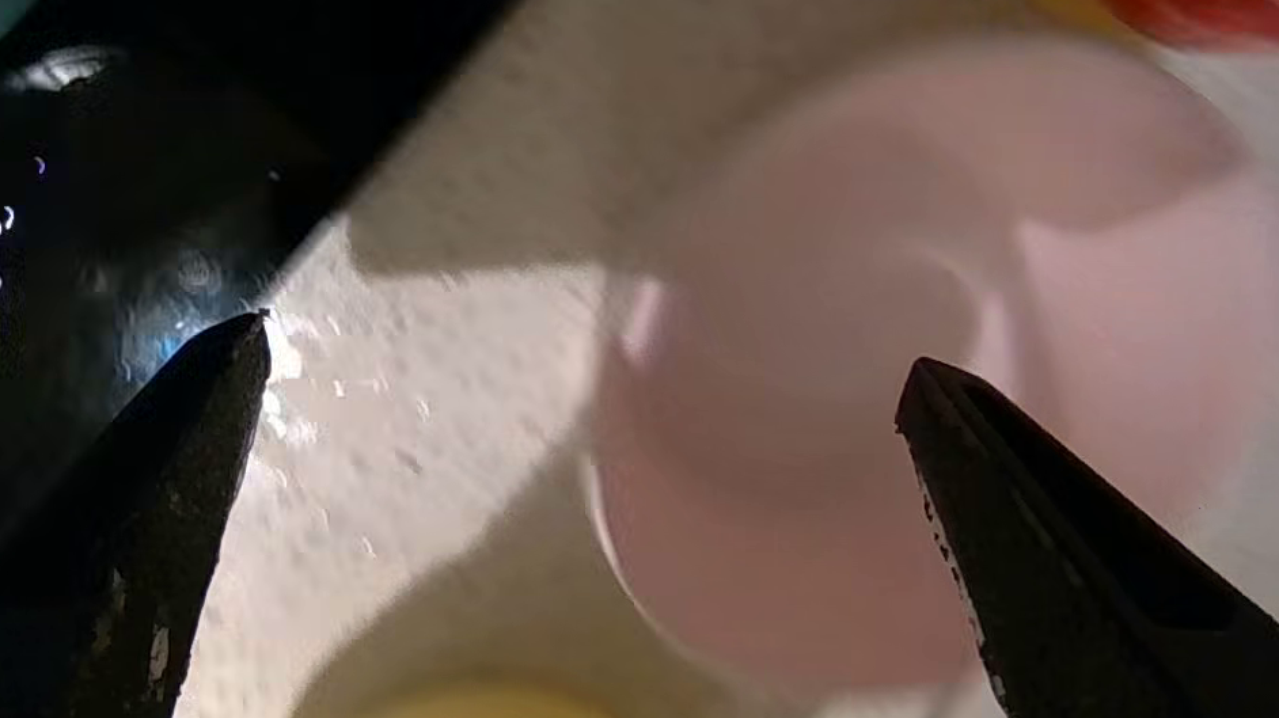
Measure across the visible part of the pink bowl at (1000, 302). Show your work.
Physical size: about 15.7 cm
Endpoints: (616, 568), (1237, 139)
Apparent size = sqrt((1237 - 616)^2 + (568 - 139)^2) = 755 px
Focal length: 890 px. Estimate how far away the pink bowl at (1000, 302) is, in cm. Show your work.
Depth = focal length * physical size / apparent size = 890 * 15.7 / 755 = 18.5 cm
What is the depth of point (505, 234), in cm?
16.8
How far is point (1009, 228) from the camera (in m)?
0.180
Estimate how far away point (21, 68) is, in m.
0.146
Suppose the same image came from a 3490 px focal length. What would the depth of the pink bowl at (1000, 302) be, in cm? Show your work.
Depth = focal length * physical size / apparent size = 3490 * 15.7 / 755 = 72.6 cm
